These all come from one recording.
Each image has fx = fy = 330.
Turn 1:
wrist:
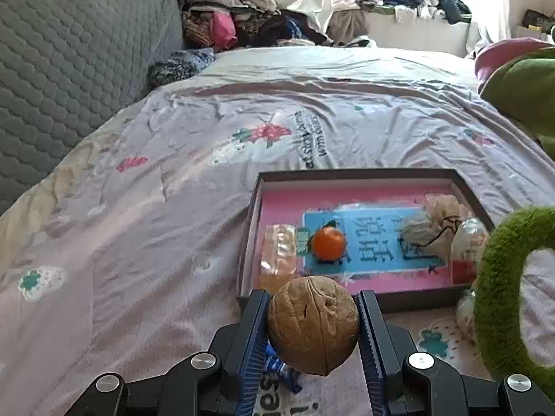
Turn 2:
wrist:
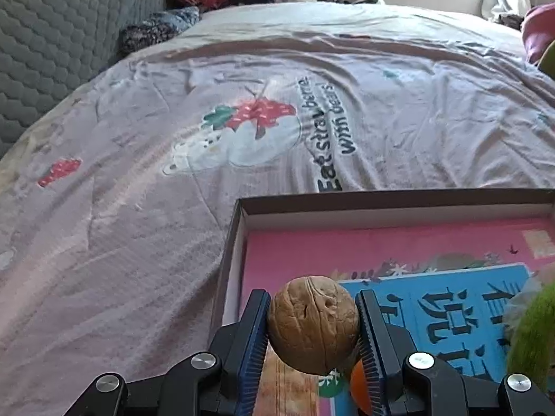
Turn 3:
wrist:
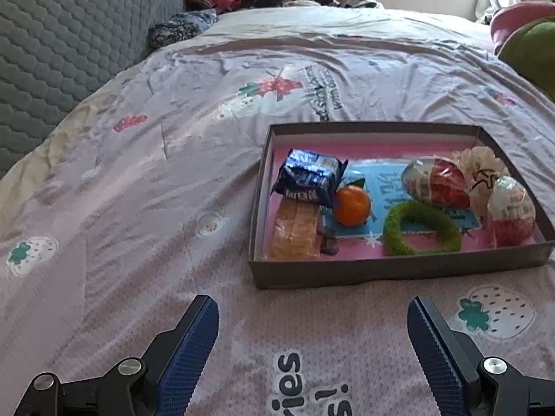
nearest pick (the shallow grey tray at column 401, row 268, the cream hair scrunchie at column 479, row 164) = The shallow grey tray
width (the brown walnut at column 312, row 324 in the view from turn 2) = 30mm
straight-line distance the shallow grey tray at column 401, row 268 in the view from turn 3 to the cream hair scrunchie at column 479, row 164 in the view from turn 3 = 158mm
